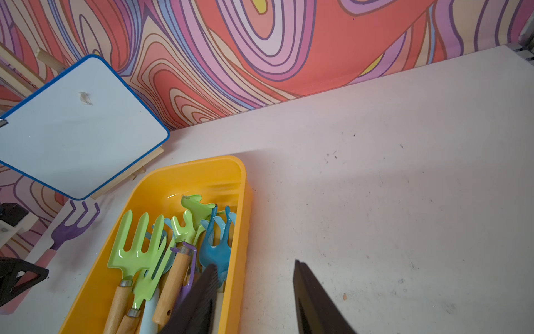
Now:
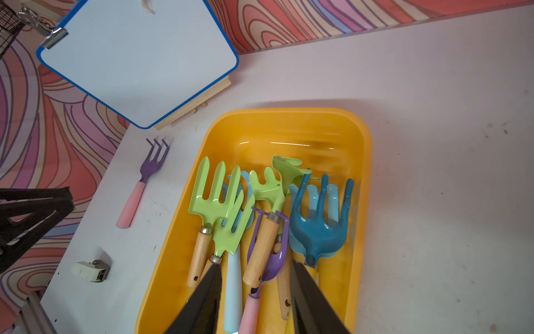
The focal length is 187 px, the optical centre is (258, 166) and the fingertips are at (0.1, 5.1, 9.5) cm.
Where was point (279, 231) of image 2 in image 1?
[190, 262]
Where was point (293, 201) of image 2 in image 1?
[205, 233]
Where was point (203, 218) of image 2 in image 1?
[123, 271]
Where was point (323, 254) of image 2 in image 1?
[225, 272]
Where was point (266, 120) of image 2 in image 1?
[184, 173]
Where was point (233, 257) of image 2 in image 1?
[149, 303]
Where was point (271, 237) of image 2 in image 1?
[181, 269]
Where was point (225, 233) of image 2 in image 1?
[145, 281]
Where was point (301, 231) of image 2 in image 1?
[209, 257]
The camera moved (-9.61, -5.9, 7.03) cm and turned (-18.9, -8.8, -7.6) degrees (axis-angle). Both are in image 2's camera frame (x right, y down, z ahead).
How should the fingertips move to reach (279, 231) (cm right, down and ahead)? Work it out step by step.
In image 1: (190, 262)
Lens distortion: small
Corrected for the turn = (190, 262) rotated by (18.9, 8.8, 7.6) degrees = (219, 184)
Parallax in x = 219 - 279 = -60 px
Pixels from centre = 219 - 258 = -39 px
Depth = (focal length × move right - pixels from centre × move ahead) / parallax = (187 × (-9.61) - (-39) × 7.03) / (-60) = (-1797.07 - (-274.17)) / (-60) = -1522.9 / (-60) = 25.4 cm
Right of the camera ≈ 2.9 cm
Down from the camera ≈ 8.2 cm
Offset = (right, down, depth) - fingertips = (2.9, 8.2, 25.4) - (0.1, 5.1, 9.5) = (2.8, 3.1, 15.9) cm
If I closed now, would that point be between the fingertips? no
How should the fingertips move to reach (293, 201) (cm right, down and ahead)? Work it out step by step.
In image 1: (205, 233)
Lens distortion: small
Corrected for the turn = (205, 233) rotated by (18.9, 8.8, 7.6) degrees = (233, 163)
Parallax in x = 233 - 293 = -60 px
Pixels from centre = 233 - 258 = -25 px
Depth = (focal length × move right - pixels from centre × move ahead) / parallax = (187 × (-9.61) - (-25) × 7.03) / (-60) = (-1797.07 - (-175.75)) / (-60) = -1621.32 / (-60) = 27.0 cm
Right of the camera ≈ 5.1 cm
Down from the camera ≈ 4.6 cm
Offset = (right, down, depth) - fingertips = (5.1, 4.6, 27.0) - (0.1, 5.1, 9.5) = (5.0, -0.5, 17.5) cm
If I closed now, would that point be between the fingertips? no
